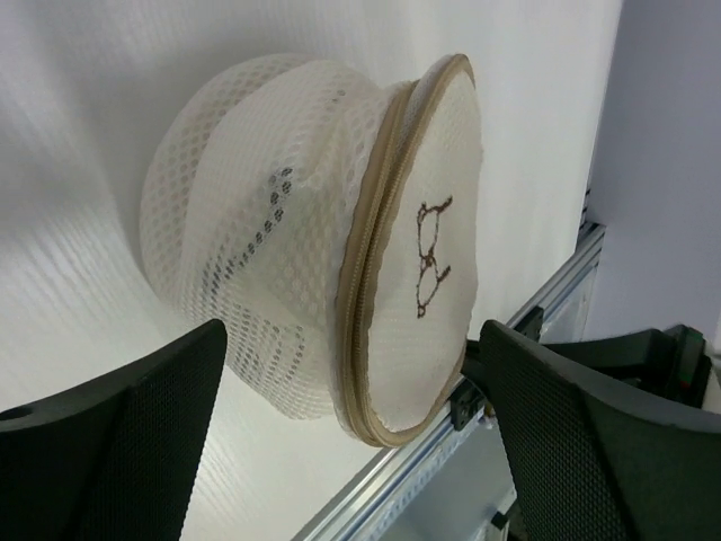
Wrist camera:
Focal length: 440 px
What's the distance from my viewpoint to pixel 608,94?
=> about 0.59 meters
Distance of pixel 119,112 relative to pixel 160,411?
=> about 0.13 meters
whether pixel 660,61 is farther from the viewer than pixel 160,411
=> yes
